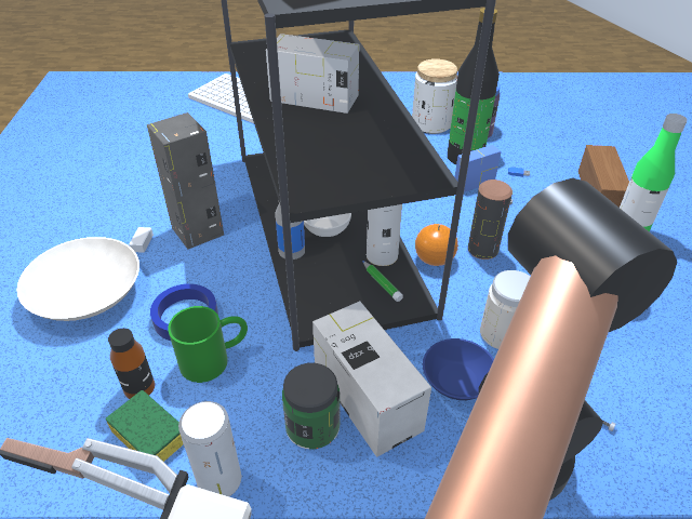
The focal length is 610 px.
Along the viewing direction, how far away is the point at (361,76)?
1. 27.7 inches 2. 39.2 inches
2
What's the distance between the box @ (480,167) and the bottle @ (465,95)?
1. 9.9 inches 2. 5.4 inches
2
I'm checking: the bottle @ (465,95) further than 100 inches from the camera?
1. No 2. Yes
1
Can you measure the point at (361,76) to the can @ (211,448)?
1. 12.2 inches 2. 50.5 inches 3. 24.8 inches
3
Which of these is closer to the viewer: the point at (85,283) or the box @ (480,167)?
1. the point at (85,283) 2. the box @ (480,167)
1
